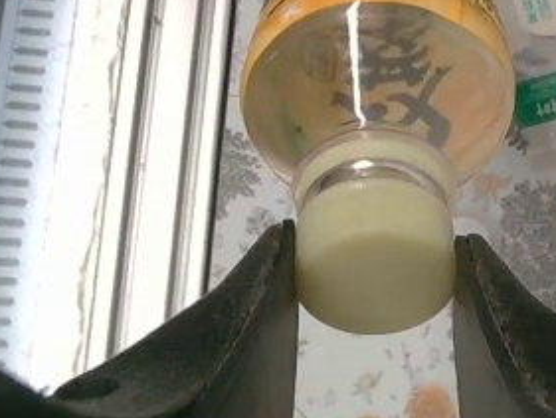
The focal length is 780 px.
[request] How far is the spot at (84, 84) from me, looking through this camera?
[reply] Its depth is about 47.3 cm.
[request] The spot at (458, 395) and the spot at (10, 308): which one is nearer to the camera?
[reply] The nearer one is the spot at (458, 395).
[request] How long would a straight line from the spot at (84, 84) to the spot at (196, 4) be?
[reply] That's roughly 8.2 cm.
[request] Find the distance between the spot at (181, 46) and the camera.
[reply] Depth: 47.7 cm.
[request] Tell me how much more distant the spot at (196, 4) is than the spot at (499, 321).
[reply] Looks like 38.4 cm.
